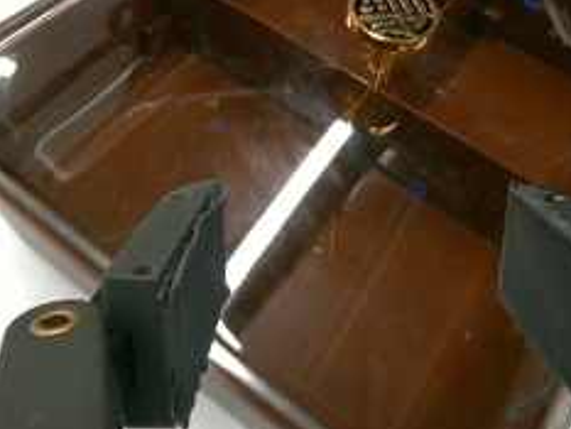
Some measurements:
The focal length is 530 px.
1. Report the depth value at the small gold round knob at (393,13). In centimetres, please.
~18.4 cm
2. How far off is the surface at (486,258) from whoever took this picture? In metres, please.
~0.235 m
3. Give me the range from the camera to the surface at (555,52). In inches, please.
~11.0 in
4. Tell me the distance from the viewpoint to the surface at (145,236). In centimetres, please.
~8.2 cm
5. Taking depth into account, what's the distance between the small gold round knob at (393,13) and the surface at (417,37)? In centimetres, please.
~1.4 cm
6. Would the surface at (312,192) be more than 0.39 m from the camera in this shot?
no
